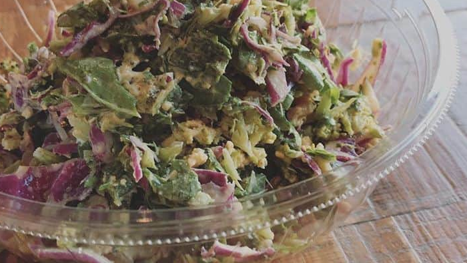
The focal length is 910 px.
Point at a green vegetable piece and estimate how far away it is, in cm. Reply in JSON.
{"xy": [101, 83], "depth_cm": 28.6}
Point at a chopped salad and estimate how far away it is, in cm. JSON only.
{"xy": [172, 105], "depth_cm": 28.8}
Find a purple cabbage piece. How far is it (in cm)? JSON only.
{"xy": [90, 261], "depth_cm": 27.3}
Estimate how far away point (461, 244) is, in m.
0.314
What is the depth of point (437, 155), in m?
0.351
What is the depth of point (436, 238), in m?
0.316
